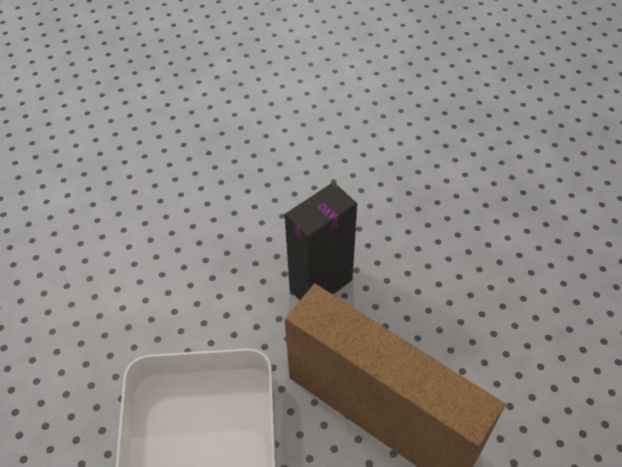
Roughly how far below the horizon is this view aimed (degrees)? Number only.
55
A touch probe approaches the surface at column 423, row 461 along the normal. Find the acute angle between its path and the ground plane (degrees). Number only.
0
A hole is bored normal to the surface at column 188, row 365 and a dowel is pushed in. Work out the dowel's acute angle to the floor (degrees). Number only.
0
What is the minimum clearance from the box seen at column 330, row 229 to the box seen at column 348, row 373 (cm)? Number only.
4.0
